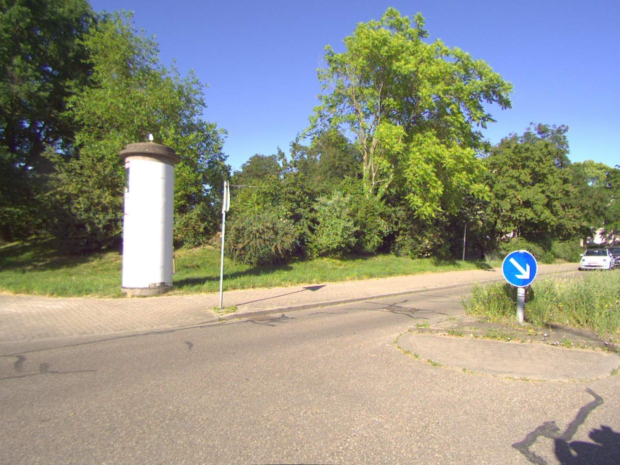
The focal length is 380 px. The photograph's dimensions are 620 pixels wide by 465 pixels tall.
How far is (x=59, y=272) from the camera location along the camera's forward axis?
15.0 m

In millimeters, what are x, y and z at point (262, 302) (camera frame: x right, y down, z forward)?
(-1197, 1686, 9578)

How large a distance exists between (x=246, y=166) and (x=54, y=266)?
5671 cm

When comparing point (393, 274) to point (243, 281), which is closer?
point (243, 281)

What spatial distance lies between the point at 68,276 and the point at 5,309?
4.55 m

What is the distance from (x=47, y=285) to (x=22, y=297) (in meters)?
0.98

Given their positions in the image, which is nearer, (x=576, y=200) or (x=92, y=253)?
(x=92, y=253)

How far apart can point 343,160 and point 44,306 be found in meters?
39.6

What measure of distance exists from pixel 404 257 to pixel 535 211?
42.7 ft

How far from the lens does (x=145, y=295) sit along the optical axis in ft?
33.2

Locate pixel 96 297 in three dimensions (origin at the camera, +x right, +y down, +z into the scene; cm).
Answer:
(-559, 164, 978)

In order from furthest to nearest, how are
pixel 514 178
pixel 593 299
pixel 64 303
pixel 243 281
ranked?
pixel 514 178 > pixel 243 281 > pixel 64 303 > pixel 593 299

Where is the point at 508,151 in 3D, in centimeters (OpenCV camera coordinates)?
(1557, -612, 3053)

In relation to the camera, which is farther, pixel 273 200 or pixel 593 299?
pixel 273 200

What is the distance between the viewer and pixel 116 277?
42.1ft

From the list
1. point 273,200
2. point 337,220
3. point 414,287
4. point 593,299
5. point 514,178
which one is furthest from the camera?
point 514,178

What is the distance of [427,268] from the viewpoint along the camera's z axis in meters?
20.2

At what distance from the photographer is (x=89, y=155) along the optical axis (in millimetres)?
20304

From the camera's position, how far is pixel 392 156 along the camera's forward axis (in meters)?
21.4

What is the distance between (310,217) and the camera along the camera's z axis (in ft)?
73.5

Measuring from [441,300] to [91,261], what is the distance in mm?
15862

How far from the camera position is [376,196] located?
22416 millimetres

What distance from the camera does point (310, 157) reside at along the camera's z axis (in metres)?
60.4
